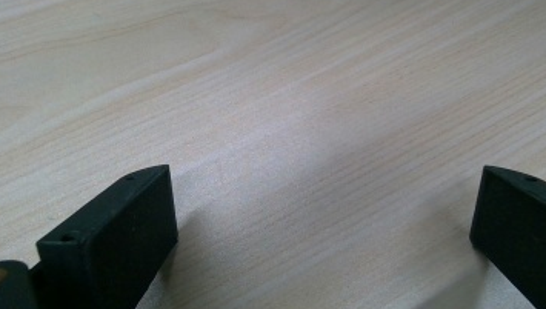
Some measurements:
what depth is pixel (365, 272) at 100 mm
Need to know if pixel (226, 111) is further from the camera than pixel (479, 242). Answer yes or no. Yes
Pixel (159, 205) or pixel (100, 26): which one is nearer the camera? Pixel (159, 205)
Tell me whether pixel (320, 274) is closer to the camera than pixel (288, 163). Answer yes or no. Yes
What's the length of the vector from pixel (288, 163) to pixel (320, 274)? 40 mm
